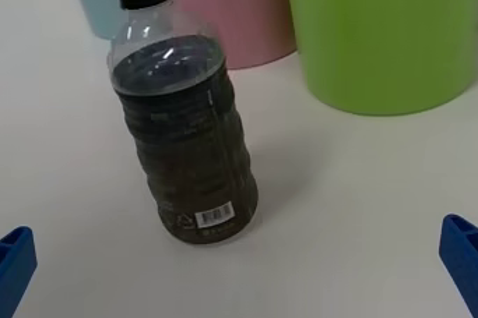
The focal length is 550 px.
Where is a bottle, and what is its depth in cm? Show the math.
Location: (174, 85)
Opposite edges: (124, 115), (229, 80)
Apparent size = sqrt((229 - 124)^2 + (115 - 80)^2) = 111 px
Real size ≈ 6.4 cm
Distance from the camera = focal length * real size / apparent size = 550 * 6.4 / 111 = 31.7 cm
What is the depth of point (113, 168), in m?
0.452
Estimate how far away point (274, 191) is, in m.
0.393
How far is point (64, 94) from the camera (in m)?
0.579
